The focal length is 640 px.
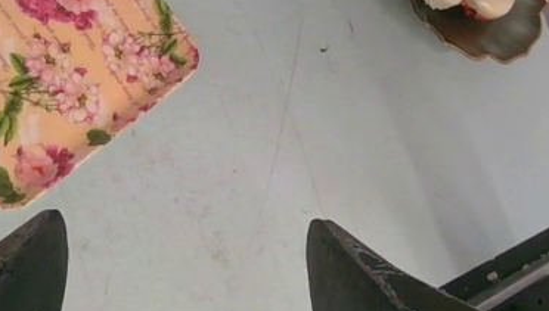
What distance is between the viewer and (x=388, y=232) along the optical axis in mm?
616

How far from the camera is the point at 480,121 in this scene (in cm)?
72.5

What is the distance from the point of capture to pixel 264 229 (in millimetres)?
538

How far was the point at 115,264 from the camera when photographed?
45.9cm

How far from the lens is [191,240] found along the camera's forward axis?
0.498 meters

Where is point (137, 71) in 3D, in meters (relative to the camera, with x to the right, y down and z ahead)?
(-0.110, -0.067, 0.497)

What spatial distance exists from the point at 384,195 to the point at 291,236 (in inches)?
4.64

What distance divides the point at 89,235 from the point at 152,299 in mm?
69

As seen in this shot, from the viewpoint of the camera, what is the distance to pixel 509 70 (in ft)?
2.535

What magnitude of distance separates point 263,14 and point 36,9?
21.2cm

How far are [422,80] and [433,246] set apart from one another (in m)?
0.173

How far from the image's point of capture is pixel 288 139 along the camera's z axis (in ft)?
1.879

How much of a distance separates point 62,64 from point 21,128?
2.39 inches

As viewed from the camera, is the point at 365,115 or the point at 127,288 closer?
the point at 127,288

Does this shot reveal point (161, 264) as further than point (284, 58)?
No

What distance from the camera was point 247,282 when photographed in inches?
20.41

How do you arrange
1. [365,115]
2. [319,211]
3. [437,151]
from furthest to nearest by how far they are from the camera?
[437,151], [365,115], [319,211]

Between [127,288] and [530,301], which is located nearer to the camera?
[127,288]

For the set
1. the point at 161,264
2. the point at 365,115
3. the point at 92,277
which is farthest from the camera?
the point at 365,115

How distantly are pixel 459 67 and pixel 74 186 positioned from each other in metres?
0.457

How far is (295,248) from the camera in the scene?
0.552 metres

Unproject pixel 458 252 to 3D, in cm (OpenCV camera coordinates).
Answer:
(18.0, 9.7, 66.2)

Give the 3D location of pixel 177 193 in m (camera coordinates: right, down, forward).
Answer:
(-0.078, 0.031, 0.499)
